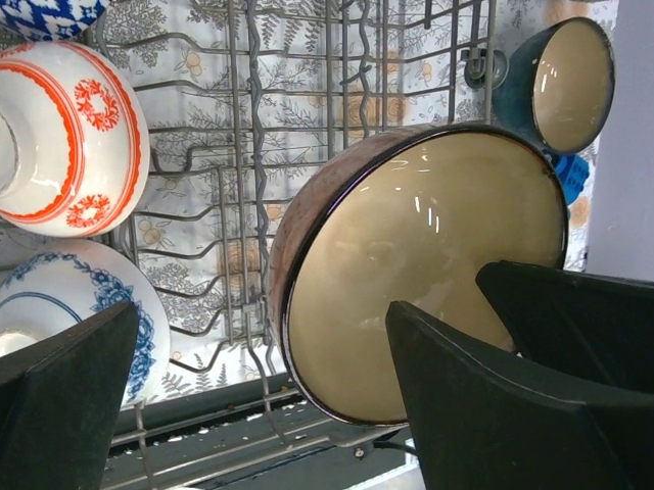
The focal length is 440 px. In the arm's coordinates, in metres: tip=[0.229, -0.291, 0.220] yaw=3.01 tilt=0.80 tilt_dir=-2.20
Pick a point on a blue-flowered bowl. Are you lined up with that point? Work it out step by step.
Blue-flowered bowl: pixel (44, 19)
Where the gripper would land, going straight down: (145, 226)
Offset right in the picture ≈ -0.058 m
Offset up in the picture ≈ 0.121 m
Picture right, in the arm's axes = (cos(yaw), sin(yaw)) = (cos(3.01), sin(3.01)) = (-0.991, 0.131)
Picture up, in the arm's axes = (-sin(yaw), cos(yaw)) = (-0.131, -0.991)
Move = offset right · picture right + offset up · picture up = -0.058 · (-0.991, 0.131) + 0.121 · (-0.131, -0.991) = (0.042, -0.128) m
Target = tip + move = (0.229, -0.291) + (0.042, -0.128) = (0.271, -0.419) m
Distance to move = √(0.042² + (-0.128)²) = 0.135 m
Lined up (within 0.02 m)? 0.135 ≥ 0.02, so no
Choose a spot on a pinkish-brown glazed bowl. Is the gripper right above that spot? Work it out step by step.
Pinkish-brown glazed bowl: pixel (432, 203)
Where the gripper would land, going straight down: (145, 226)
Offset right in the picture ≈ 0.090 m
Offset up in the picture ≈ 0.031 m
Picture right, in the arm's axes = (cos(yaw), sin(yaw)) = (cos(3.01), sin(3.01)) = (-0.991, 0.131)
Picture up, in the arm's axes = (-sin(yaw), cos(yaw)) = (-0.131, -0.991)
Move = offset right · picture right + offset up · picture up = 0.090 · (-0.991, 0.131) + 0.031 · (-0.131, -0.991) = (-0.093, -0.019) m
Target = tip + move = (0.229, -0.291) + (-0.093, -0.019) = (0.136, -0.310) m
Distance to move = √((-0.093)² + (-0.019)²) = 0.095 m
Lined up (within 0.02 m)? 0.095 ≥ 0.02, so no
